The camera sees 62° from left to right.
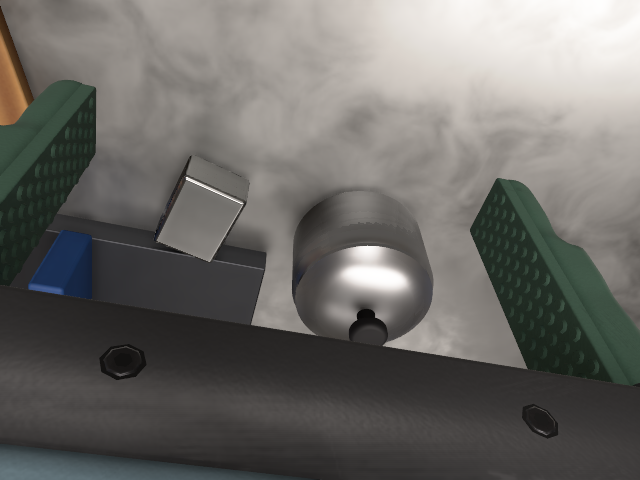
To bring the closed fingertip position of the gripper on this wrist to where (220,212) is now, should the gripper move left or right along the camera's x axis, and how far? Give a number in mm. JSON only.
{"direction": "left", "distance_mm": 76}

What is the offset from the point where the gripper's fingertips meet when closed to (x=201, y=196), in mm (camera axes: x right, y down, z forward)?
(-89, -14, 276)

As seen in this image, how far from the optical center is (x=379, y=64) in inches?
15.92

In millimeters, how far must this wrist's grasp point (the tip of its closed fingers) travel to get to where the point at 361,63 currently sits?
279

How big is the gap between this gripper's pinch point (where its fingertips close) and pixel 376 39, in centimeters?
27.7

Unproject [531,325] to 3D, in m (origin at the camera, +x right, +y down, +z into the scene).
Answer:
(0.049, 0.020, 0.124)

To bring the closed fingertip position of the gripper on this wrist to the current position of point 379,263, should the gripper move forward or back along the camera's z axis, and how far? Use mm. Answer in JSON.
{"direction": "forward", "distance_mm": 260}

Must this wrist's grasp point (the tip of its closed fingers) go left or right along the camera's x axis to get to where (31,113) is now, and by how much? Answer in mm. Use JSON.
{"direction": "left", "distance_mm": 58}

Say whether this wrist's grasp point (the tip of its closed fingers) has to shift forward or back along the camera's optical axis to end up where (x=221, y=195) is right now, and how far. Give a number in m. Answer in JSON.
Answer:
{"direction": "forward", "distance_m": 0.276}

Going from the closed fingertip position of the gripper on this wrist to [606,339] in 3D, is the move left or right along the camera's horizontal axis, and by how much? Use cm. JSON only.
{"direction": "right", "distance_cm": 6.1}

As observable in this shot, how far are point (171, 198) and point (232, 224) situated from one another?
0.053 metres

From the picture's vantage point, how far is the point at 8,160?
3.98 inches

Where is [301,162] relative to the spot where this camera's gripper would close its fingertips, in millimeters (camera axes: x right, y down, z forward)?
(-10, -45, 302)

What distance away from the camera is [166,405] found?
0.181 ft

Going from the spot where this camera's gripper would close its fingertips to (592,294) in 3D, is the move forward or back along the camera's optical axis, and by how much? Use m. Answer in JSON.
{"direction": "back", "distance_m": 0.035}

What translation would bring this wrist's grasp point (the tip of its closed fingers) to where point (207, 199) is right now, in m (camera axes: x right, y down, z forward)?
(-0.085, -0.011, 0.278)

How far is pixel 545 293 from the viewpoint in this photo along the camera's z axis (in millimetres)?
120

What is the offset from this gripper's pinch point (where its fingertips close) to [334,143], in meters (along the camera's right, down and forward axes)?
(0.017, -0.059, 0.292)

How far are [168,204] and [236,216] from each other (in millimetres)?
56

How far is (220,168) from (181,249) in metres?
0.077
